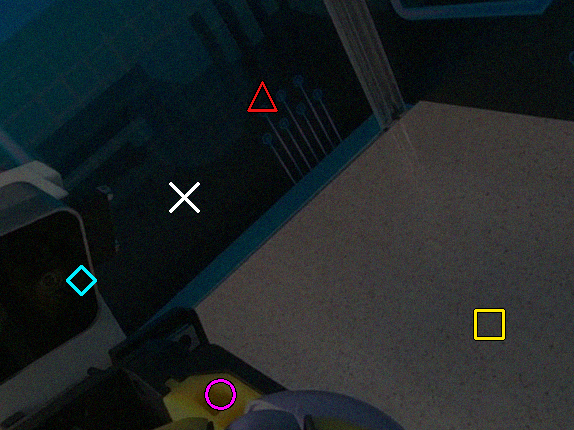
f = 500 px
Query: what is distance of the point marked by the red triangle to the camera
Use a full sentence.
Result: The distance from the camera to the point marked by the red triangle is 0.775 m.
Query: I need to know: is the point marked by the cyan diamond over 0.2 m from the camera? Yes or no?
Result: no
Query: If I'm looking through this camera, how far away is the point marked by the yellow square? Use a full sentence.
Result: The picture puts the point marked by the yellow square at a depth of 0.490 m.
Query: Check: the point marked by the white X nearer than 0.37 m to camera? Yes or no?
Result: no
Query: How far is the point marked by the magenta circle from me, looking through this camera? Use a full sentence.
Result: The camera sees the point marked by the magenta circle at a depth of 0.138 m.
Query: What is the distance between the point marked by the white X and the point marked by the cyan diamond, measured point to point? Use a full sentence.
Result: distance from the point marked by the white X to the point marked by the cyan diamond is roughly 0.623 m
